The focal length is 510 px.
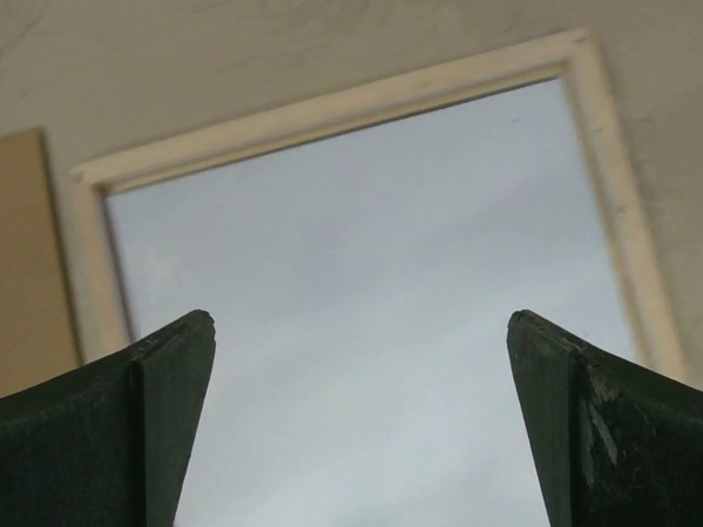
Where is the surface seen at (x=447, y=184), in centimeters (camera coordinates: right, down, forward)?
(6.1, -4.9, 31.9)

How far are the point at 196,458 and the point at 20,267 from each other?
0.571ft

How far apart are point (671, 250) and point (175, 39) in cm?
34.6

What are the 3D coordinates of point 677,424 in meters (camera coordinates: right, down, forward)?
(0.045, 0.022, 0.068)

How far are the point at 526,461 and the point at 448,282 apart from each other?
0.119 metres

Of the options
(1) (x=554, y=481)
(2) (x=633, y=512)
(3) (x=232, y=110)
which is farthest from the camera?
(3) (x=232, y=110)

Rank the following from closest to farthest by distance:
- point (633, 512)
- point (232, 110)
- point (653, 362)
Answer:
point (633, 512) → point (653, 362) → point (232, 110)

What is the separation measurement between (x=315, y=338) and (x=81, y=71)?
0.241 metres

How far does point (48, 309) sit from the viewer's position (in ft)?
1.119

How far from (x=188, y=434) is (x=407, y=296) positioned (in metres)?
0.206

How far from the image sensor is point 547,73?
31.4 centimetres

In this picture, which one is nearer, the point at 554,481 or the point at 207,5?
the point at 554,481

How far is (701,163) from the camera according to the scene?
304 mm

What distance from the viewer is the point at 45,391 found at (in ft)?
0.291

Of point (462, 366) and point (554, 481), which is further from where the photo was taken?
point (462, 366)

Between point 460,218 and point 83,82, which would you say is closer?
point 460,218

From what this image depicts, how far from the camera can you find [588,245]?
1.010 ft

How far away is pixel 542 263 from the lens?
310mm

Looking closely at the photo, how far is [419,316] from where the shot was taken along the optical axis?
0.317 m

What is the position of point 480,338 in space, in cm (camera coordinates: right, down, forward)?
(8.0, 4.6, 31.2)

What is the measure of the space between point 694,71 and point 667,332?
6.42 inches

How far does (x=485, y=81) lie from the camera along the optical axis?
31.8 centimetres

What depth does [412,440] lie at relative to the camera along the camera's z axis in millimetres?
312
